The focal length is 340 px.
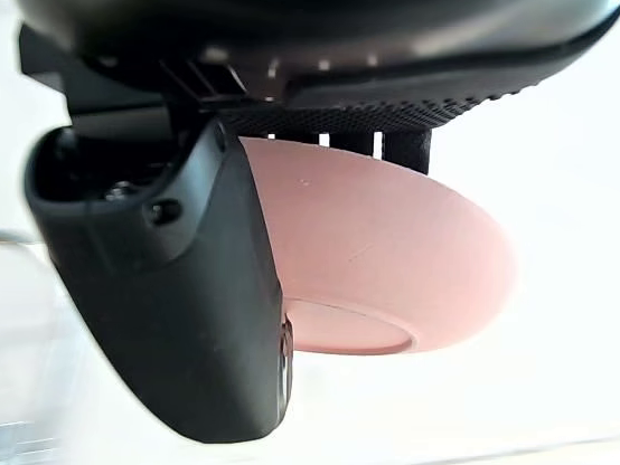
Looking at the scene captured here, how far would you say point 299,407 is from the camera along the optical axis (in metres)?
0.436

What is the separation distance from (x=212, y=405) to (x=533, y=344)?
0.520 m

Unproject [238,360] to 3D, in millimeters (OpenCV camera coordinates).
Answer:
(-14, 25, 66)

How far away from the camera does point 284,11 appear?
1.64 inches

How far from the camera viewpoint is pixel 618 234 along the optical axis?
1.676ft

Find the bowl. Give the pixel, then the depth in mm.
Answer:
(411,257), 86 mm

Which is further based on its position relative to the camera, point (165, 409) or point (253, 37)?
point (165, 409)

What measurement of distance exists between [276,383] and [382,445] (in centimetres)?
41.9

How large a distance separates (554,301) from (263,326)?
0.551 meters

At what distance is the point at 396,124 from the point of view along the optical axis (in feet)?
0.284

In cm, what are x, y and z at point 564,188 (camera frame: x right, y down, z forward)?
(42.7, -7.4, 54.5)

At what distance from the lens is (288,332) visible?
0.116 metres

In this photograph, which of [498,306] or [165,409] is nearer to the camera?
[165,409]

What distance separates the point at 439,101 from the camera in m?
0.061

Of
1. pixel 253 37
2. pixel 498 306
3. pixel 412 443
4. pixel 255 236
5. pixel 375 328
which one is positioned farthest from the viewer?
pixel 412 443

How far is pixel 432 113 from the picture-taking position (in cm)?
7.3

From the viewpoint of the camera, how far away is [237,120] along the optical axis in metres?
0.072

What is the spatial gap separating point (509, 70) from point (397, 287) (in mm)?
56
